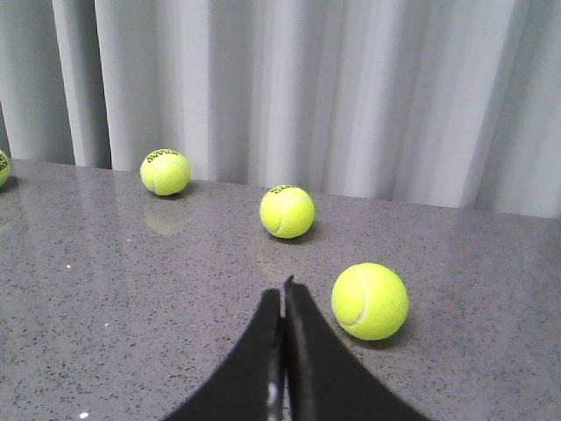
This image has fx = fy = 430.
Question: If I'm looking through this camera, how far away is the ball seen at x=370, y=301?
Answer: 35.6cm.

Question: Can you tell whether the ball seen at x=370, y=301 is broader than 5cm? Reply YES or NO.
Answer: YES.

